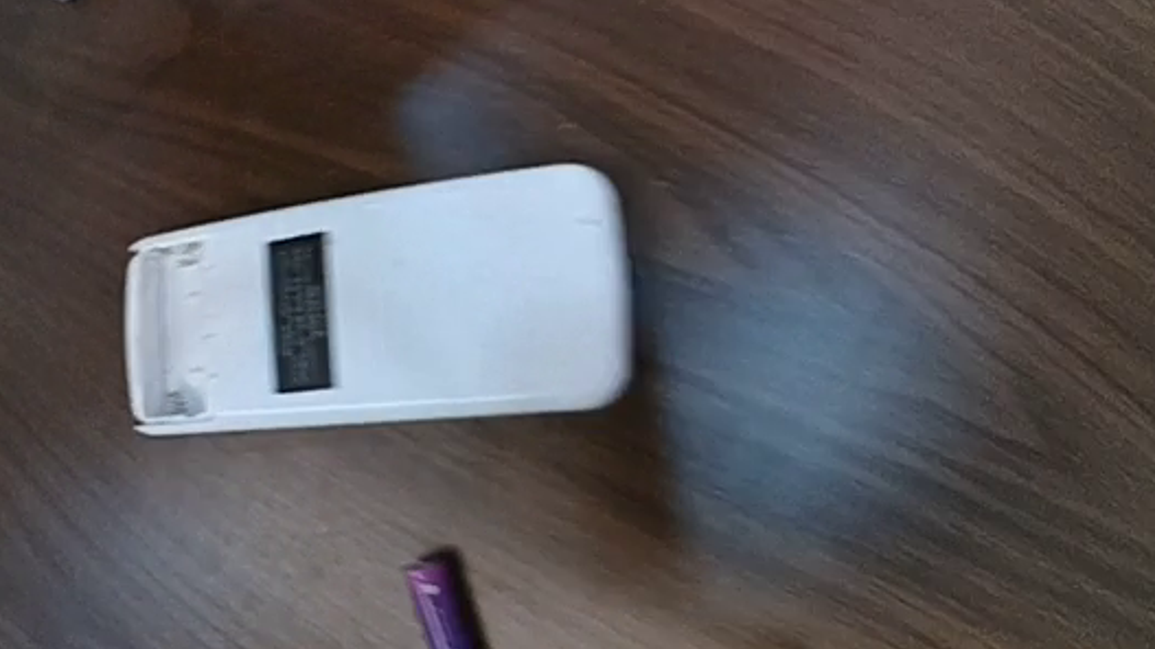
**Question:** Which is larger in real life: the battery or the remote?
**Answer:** the remote

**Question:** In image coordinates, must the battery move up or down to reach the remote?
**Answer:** up

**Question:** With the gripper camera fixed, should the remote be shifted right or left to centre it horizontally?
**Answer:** right

